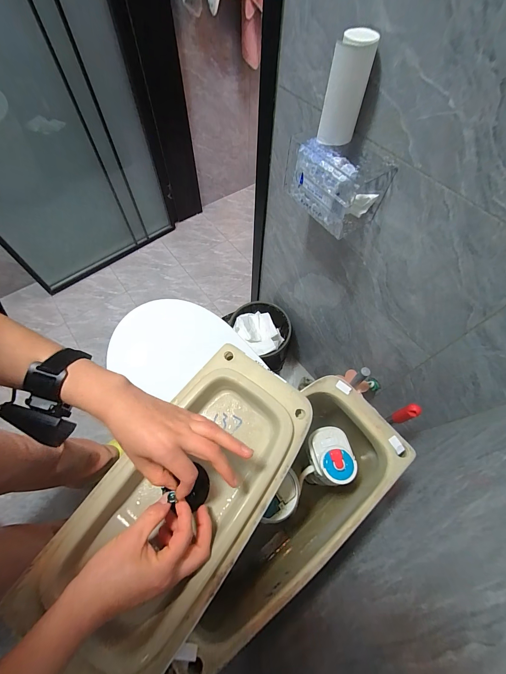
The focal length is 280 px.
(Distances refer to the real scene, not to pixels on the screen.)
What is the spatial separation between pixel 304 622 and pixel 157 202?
1.76 metres

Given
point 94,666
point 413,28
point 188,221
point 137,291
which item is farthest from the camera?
point 188,221

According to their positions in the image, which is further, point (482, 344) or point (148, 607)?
point (482, 344)

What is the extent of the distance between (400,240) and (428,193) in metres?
0.10

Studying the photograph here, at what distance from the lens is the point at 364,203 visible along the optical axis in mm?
548

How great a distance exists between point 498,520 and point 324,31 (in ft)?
2.41

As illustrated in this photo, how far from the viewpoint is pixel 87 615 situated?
0.24m

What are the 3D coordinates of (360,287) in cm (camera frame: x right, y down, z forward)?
(26.8, -12.4, 70.1)

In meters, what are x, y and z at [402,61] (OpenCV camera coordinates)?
(0.218, -0.400, 0.409)

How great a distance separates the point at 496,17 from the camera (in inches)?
12.42

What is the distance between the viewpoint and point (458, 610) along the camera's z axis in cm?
25.1

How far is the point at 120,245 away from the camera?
5.362 ft

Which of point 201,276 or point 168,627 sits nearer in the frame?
point 168,627

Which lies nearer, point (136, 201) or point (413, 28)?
point (413, 28)

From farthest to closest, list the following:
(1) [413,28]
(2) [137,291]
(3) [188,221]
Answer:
1. (3) [188,221]
2. (2) [137,291]
3. (1) [413,28]

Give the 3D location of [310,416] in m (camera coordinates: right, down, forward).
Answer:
(0.081, 0.112, 0.395)

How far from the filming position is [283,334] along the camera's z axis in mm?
1127

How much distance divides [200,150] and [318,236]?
3.686 feet

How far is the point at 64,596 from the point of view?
0.25m

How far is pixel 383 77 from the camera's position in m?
0.44

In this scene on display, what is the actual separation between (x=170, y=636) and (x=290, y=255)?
2.757 feet

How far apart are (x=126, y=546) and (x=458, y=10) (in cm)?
70.4

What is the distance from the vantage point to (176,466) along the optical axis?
0.29 metres
